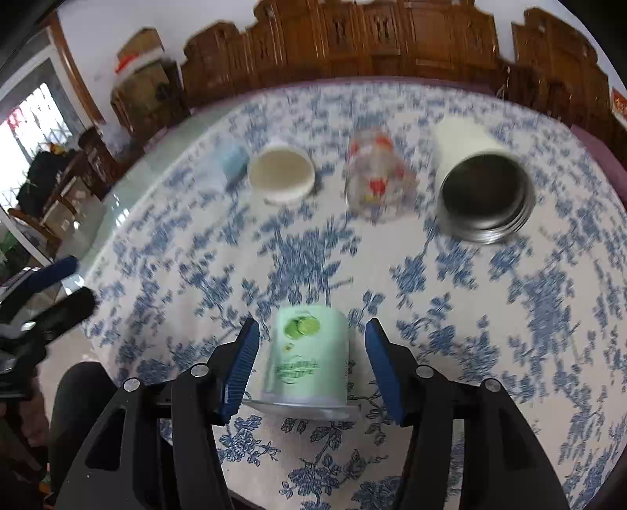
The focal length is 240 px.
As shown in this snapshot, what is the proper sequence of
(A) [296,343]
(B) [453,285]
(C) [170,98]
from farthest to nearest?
(C) [170,98] → (B) [453,285] → (A) [296,343]

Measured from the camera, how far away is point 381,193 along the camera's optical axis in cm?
23.0

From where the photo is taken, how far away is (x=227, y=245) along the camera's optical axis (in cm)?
25.4

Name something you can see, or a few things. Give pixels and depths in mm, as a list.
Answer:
- blue-flowered tablecloth [297, 255]: 222 mm
- light green cup [308, 355]: 118 mm

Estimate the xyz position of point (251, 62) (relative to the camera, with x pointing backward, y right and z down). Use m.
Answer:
(-1.097, -0.387, -1.277)

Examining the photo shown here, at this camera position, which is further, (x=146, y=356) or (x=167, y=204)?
(x=167, y=204)

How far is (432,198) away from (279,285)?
0.18 metres

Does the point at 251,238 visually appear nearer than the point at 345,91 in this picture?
Yes

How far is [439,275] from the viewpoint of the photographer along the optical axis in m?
0.18

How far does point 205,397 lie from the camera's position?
0.07m

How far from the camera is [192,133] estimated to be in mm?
610

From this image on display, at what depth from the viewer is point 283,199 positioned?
26.9 centimetres

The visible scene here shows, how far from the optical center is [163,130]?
1.31 m

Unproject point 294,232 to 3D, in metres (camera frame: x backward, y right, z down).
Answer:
(-0.240, -0.018, -0.032)

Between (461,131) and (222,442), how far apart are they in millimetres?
333

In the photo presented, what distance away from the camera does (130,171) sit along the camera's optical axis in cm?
63.1

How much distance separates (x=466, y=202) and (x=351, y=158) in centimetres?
11.7

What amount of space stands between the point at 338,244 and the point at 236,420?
0.567 ft
